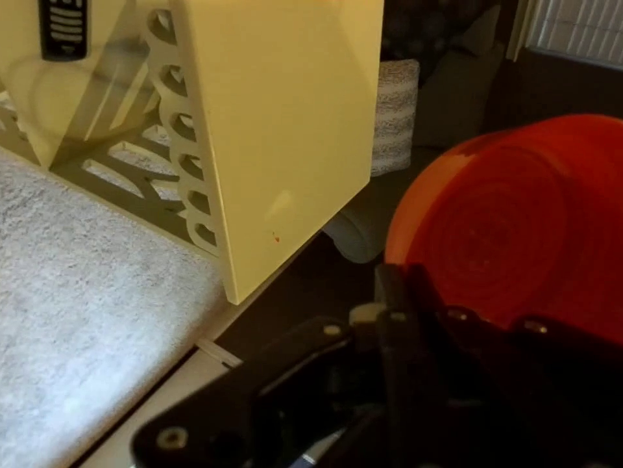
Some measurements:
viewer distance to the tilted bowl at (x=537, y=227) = 212 millimetres.
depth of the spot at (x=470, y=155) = 170 millimetres.
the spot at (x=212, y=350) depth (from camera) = 2451 millimetres.
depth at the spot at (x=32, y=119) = 572 millimetres.
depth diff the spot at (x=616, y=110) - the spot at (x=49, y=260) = 506 millimetres.
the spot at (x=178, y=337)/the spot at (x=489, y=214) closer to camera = The spot at (x=489, y=214).
